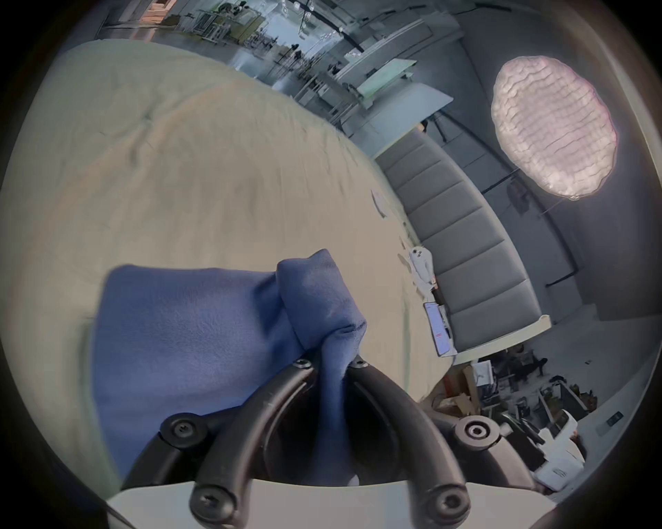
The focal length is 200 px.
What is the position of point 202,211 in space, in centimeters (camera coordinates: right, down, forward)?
(-12.5, -5.2, 16.0)

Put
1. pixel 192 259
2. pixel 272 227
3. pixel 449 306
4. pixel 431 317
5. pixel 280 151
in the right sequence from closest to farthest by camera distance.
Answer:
1. pixel 192 259
2. pixel 272 227
3. pixel 280 151
4. pixel 431 317
5. pixel 449 306

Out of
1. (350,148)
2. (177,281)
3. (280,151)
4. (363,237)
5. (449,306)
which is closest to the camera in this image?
(177,281)

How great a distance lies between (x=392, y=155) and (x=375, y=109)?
2.81 m

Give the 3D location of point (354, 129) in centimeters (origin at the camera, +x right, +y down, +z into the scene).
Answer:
(41.5, -248.8, 302.0)

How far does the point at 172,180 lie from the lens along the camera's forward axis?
144 mm

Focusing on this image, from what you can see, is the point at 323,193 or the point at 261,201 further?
the point at 323,193

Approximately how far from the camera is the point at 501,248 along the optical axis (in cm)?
54.1

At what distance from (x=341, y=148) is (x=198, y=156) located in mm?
590

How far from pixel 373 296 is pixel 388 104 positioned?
364.4 cm

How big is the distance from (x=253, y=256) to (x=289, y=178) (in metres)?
0.18

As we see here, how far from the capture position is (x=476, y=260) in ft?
1.98

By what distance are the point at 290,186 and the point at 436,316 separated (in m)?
0.51

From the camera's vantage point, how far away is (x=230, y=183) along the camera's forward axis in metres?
0.20

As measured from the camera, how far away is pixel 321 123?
2.245ft

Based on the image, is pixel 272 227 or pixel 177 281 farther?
pixel 272 227

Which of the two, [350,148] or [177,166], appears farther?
[350,148]

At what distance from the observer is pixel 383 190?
29.19 inches

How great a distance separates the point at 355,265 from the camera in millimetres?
316

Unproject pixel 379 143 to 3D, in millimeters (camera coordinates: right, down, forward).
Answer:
(697, -1770, 2434)

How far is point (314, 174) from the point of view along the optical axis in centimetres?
37.4

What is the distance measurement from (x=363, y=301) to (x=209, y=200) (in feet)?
0.79

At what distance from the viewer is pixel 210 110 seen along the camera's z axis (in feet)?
0.75
